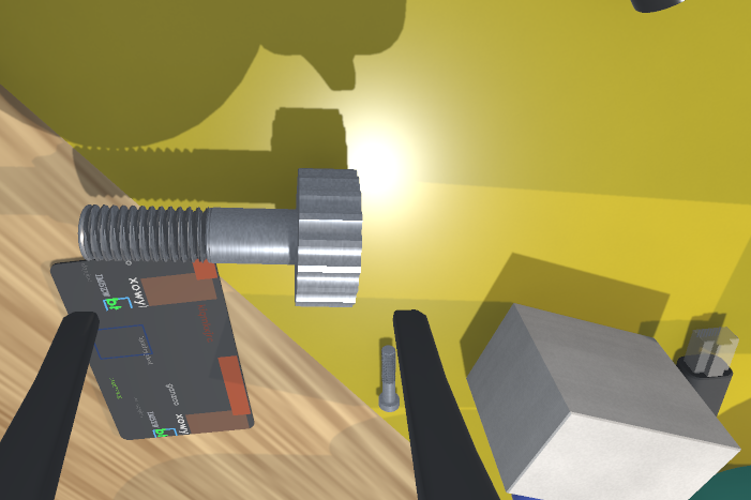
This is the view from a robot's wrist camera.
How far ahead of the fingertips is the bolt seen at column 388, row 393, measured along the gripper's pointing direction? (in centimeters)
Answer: 3.5 cm.
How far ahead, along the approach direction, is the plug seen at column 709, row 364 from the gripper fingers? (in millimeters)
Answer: 35 mm.
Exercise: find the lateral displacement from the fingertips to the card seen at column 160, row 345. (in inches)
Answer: Left 1.5 in.
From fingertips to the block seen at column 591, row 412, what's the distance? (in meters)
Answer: 0.105 m.
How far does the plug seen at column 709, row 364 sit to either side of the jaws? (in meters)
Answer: Right 0.154 m.
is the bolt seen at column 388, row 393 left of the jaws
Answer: No.
